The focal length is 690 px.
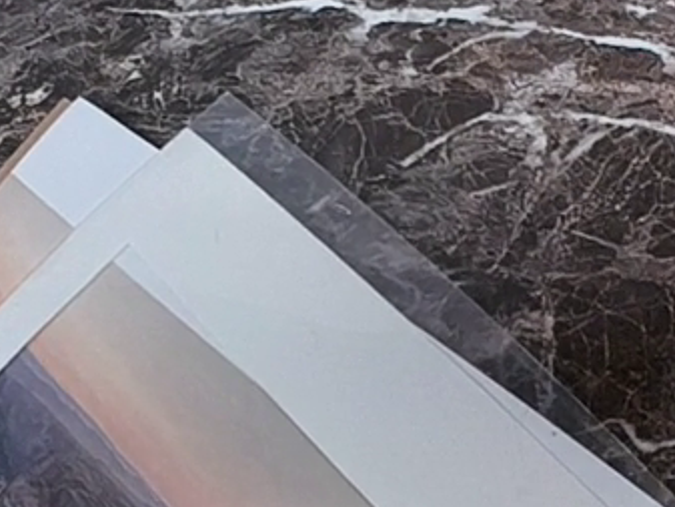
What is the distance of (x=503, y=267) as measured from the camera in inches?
9.16

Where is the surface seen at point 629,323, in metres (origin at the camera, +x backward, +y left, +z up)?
(-0.215, -0.098, -0.022)

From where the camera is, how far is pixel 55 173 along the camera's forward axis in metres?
0.286

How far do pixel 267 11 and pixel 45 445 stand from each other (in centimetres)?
21.6

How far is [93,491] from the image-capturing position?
221 millimetres

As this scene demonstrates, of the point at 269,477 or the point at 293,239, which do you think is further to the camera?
the point at 293,239

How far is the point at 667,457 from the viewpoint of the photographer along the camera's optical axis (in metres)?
0.194

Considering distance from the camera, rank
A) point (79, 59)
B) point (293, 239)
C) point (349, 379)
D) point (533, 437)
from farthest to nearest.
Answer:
point (79, 59), point (293, 239), point (349, 379), point (533, 437)

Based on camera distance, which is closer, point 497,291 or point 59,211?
point 497,291

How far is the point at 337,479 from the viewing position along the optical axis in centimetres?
20.9

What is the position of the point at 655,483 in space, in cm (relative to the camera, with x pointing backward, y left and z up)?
(-19.0, -10.1, -6.9)

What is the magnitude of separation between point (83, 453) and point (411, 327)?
12.6 cm

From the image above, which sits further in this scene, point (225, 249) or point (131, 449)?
point (225, 249)

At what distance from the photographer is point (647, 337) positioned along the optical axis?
0.694ft

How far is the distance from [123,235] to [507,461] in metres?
0.168

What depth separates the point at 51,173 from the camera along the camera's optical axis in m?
0.287

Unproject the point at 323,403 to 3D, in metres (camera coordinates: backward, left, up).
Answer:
(-0.221, 0.004, -0.049)

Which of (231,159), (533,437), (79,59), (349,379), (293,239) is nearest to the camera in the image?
(533,437)

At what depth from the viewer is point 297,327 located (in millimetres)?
235

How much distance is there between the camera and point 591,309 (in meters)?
0.220

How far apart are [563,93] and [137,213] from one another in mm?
177

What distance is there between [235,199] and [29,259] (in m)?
0.094

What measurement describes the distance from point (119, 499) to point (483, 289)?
5.72 inches
